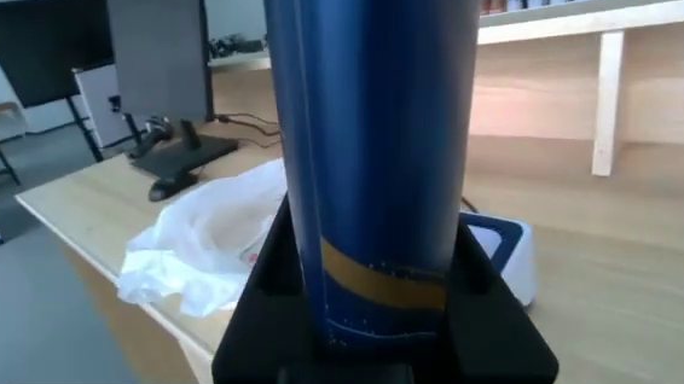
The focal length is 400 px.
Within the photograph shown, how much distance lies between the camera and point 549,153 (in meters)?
0.51

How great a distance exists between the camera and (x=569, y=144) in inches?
20.56

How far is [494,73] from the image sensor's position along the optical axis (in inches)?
21.90

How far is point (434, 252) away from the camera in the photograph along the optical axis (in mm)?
64

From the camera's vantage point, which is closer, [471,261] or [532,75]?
[471,261]

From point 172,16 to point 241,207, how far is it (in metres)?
0.42

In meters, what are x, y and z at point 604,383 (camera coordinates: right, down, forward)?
(0.161, 0.118, 0.243)

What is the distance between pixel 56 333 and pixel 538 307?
7.936 ft

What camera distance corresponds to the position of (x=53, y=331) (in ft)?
6.57

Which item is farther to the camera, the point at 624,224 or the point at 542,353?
the point at 624,224

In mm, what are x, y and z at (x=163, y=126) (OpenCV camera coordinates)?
(-479, -177, 1039)

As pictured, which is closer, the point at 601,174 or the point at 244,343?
the point at 244,343

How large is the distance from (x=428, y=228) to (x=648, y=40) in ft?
1.73

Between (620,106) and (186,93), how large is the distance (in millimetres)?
654

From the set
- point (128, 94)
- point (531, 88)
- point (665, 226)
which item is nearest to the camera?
point (665, 226)

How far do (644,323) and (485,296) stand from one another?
0.897 feet

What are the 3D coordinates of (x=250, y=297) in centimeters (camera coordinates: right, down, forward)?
(-1.8, 2.1, 7.7)

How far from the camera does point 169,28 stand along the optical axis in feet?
2.34

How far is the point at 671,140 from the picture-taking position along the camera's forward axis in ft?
1.53

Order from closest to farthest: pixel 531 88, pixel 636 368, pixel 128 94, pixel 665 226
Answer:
1. pixel 636 368
2. pixel 665 226
3. pixel 531 88
4. pixel 128 94

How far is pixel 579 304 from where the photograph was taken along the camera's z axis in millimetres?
299

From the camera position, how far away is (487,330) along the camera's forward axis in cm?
7.1

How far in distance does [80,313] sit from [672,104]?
2.55m
